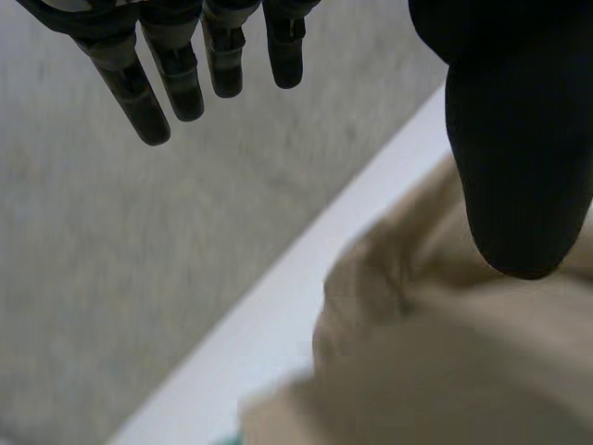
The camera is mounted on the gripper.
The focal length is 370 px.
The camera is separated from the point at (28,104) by 54.2 cm.
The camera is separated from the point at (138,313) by 61.4 cm.
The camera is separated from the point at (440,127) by 65.7 cm.
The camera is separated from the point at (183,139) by 62.7 cm.
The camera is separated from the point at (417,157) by 62.8 cm.
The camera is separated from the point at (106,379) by 60.0 cm.
